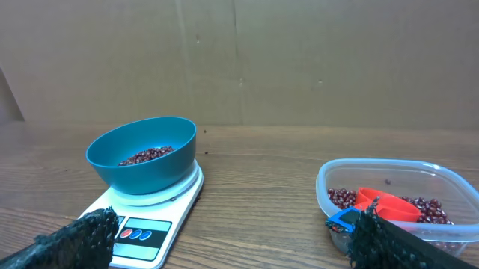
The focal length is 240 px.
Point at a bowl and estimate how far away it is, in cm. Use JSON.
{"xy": [140, 178], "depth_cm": 32.3}
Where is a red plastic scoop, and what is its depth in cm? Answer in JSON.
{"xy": [394, 209], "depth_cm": 27.2}
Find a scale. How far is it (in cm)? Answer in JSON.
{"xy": [152, 213], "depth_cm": 34.0}
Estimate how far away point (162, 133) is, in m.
0.458
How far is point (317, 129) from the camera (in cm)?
59.4
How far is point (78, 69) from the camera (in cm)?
71.3
